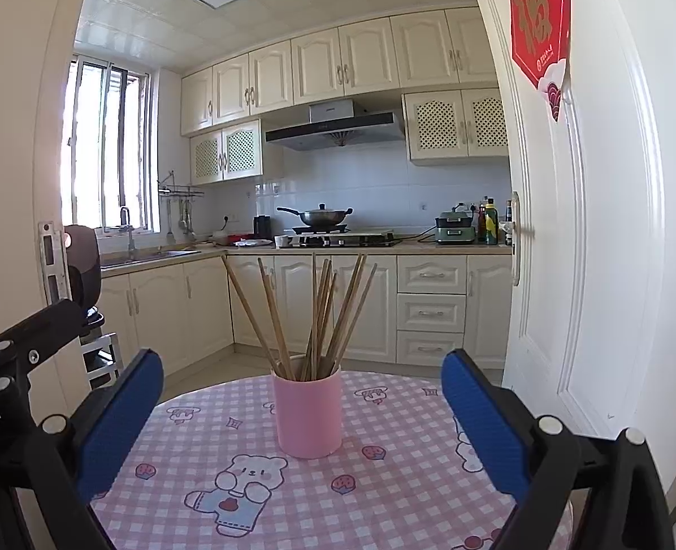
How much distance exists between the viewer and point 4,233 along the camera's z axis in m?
0.291

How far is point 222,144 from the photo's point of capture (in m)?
2.547

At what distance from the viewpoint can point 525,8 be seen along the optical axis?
0.470 meters

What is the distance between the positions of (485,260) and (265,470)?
1701 mm

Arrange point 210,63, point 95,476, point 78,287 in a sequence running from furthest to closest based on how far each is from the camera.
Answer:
1. point 210,63
2. point 78,287
3. point 95,476

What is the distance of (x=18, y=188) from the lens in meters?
0.307

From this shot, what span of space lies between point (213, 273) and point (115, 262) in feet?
2.256

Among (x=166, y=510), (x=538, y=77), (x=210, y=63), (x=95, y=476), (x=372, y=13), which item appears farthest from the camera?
(x=210, y=63)

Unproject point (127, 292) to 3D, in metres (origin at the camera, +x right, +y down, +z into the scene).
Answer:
(-1.090, 0.108, 1.585)

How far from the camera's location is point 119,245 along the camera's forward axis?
207.7cm

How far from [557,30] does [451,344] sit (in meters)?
1.760

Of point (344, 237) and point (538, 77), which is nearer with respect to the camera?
point (538, 77)

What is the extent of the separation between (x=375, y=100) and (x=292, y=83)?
1.912ft

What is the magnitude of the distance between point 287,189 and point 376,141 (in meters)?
0.819

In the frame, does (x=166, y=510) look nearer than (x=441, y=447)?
Yes

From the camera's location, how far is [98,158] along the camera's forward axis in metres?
1.922

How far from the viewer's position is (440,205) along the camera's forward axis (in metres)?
2.321

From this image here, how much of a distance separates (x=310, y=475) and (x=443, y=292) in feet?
5.489

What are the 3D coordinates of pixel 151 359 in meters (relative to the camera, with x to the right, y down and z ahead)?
(-0.059, 0.028, 0.098)

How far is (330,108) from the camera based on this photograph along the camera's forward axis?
6.963 feet

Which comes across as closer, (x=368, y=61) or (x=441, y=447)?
(x=441, y=447)

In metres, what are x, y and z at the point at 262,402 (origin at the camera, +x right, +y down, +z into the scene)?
(-0.113, 0.199, 0.508)

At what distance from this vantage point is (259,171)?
247.7 centimetres
